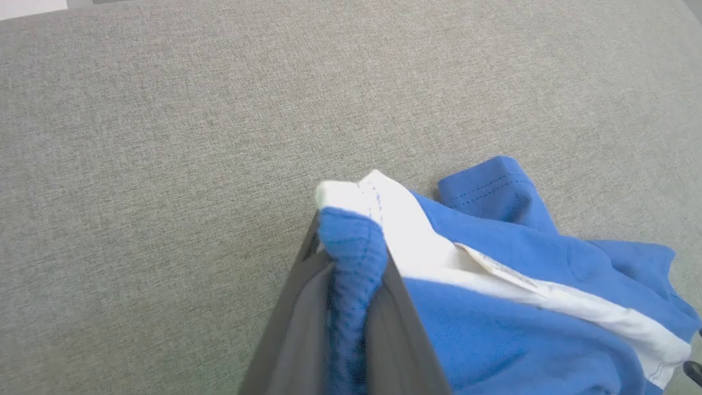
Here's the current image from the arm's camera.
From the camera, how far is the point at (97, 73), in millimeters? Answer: 158 millimeters.
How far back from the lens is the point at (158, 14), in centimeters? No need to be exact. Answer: 18 centimeters.
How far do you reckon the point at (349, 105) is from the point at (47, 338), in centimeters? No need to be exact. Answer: 19 centimeters.
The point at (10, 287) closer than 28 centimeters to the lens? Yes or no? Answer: Yes.
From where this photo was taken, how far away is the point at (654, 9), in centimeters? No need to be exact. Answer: 37 centimeters.
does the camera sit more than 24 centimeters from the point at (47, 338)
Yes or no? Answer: No.
